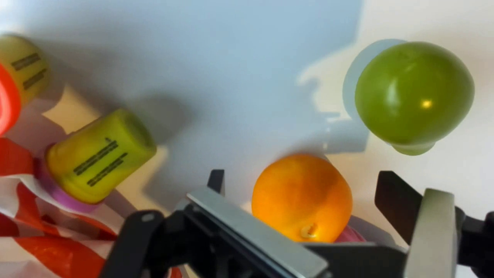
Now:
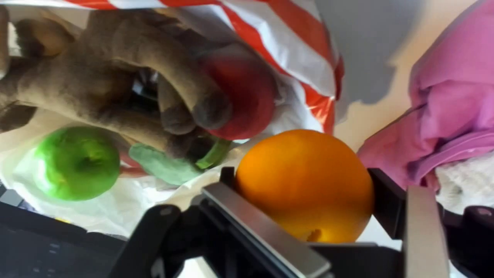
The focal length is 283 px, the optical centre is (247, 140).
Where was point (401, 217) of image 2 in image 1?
on the gripper
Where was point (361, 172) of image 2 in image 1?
moved
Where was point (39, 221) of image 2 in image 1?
out of view
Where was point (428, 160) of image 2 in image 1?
out of view
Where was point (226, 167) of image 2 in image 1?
on the gripper
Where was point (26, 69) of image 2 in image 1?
out of view
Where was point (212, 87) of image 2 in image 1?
out of view
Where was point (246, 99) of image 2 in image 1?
out of view
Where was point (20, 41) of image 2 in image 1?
out of view
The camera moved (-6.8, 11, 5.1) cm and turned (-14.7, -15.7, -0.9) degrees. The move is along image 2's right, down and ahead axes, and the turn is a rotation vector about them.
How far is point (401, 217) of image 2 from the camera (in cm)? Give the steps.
Same point in image 1: it moves with the camera, so can't triangulate
Estimated depth ~ 12.8 cm
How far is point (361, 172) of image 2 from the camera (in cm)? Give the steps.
Same point in image 1: it moved, so can't triangulate
Estimated depth ~ 13.9 cm
